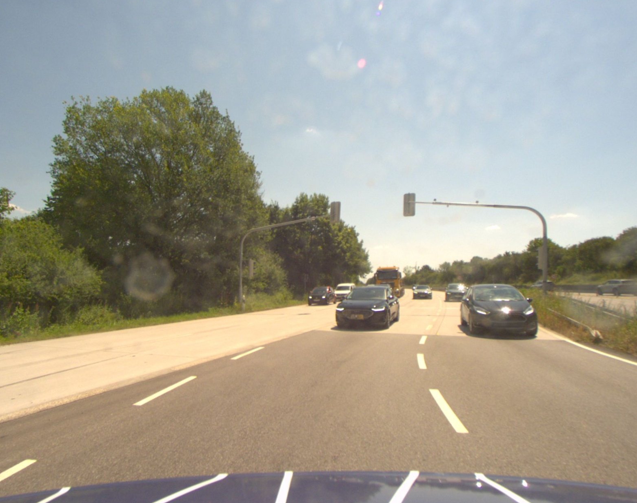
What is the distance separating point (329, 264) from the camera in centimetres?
4292

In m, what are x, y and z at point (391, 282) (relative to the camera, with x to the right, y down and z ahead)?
(7.74, 3.52, 41.34)

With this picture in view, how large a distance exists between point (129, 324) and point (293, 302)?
64.1ft

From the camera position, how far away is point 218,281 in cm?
2663

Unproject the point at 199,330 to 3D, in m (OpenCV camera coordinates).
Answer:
(-4.70, 3.08, 13.85)

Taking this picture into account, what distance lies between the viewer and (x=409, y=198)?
861 inches

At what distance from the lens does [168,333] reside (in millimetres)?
12875

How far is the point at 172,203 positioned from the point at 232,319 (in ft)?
34.7

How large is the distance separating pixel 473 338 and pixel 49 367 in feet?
36.0

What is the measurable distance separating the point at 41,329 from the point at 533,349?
16706 mm

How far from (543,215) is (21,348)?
22.3m

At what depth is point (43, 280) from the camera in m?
14.1

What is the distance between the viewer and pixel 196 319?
720 inches

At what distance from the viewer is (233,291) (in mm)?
27815

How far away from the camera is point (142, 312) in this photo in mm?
18414

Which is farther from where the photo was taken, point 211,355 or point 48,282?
point 48,282

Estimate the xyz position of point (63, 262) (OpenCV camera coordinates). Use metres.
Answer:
(-10.75, 0.45, 14.73)

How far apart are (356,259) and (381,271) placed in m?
14.0

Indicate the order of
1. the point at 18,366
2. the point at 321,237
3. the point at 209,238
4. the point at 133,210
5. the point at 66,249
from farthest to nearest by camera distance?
1. the point at 321,237
2. the point at 209,238
3. the point at 133,210
4. the point at 66,249
5. the point at 18,366

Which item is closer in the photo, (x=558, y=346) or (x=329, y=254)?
(x=558, y=346)

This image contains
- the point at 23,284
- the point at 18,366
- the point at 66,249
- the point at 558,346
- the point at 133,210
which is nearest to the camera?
the point at 18,366

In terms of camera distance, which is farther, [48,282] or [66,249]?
[66,249]

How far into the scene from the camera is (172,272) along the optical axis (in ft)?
78.6
